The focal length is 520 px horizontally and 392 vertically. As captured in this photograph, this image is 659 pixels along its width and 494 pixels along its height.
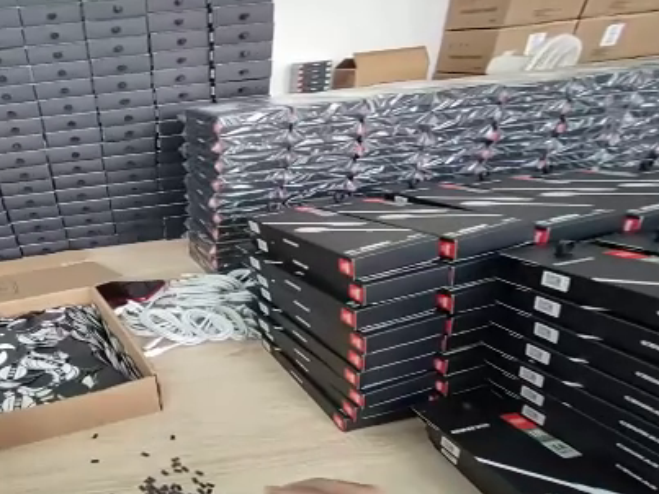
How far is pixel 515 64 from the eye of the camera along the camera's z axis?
2.691 meters

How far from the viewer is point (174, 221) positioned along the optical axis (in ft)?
3.350

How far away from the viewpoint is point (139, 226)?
0.993 m

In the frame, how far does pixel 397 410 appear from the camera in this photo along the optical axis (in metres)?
0.528

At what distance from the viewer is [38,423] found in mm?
444

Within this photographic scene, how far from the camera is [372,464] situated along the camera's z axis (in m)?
0.498

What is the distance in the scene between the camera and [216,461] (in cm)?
46.4

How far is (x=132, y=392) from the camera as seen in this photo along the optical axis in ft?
1.651

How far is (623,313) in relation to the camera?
445mm
